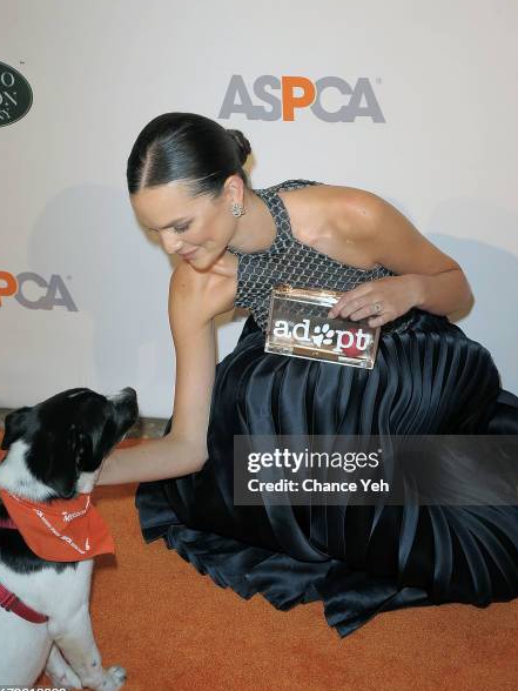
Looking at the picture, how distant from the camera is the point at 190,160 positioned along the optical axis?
1407 millimetres

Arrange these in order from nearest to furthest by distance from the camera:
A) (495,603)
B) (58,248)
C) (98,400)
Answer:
(98,400) < (495,603) < (58,248)

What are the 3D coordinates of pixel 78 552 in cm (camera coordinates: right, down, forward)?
(-37, 42, 149)

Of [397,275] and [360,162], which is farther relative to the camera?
[360,162]

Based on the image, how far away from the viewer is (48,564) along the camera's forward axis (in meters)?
1.47

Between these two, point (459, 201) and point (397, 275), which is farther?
point (459, 201)

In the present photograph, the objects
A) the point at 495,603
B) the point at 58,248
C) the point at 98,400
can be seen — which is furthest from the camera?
the point at 58,248

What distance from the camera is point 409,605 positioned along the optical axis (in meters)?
1.85

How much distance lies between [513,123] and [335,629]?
1.44 m

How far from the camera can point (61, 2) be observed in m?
1.99

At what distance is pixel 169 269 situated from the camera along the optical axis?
7.77 feet

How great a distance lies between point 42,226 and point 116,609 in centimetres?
118

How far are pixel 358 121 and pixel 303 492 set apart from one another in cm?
105

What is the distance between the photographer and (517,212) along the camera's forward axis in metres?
2.18

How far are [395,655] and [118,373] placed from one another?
1344 millimetres

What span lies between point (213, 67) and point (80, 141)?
0.45 meters

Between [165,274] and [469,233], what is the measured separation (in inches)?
37.8

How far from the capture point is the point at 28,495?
1.43 metres

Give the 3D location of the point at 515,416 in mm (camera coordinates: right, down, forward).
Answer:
(712, 198, 2036)

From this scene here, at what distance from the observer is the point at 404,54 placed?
78.4 inches

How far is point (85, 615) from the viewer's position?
5.07 feet

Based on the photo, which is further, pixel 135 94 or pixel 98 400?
pixel 135 94

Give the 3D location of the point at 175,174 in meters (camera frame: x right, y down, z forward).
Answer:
(-0.16, -0.33, 1.40)
